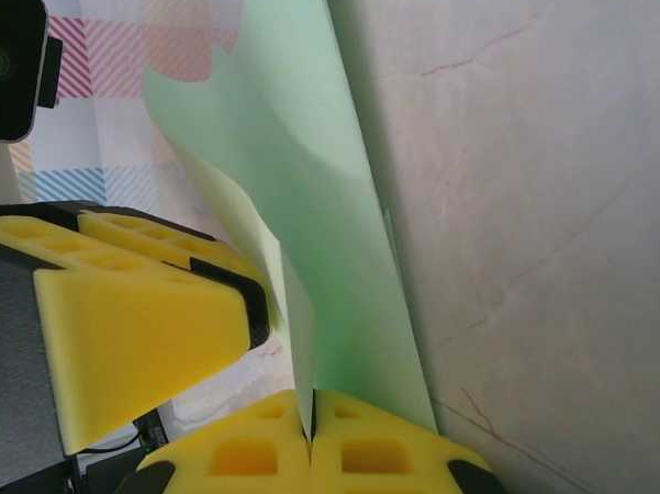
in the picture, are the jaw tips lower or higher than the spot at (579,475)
In the picture, the jaw tips appear higher than the spot at (579,475).
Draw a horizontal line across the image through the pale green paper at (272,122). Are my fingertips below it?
Yes.
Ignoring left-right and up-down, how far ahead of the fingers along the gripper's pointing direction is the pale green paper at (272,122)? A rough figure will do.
Something like 3 cm.
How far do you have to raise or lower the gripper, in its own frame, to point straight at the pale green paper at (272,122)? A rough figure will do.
It's 6 cm up in the gripper's frame.
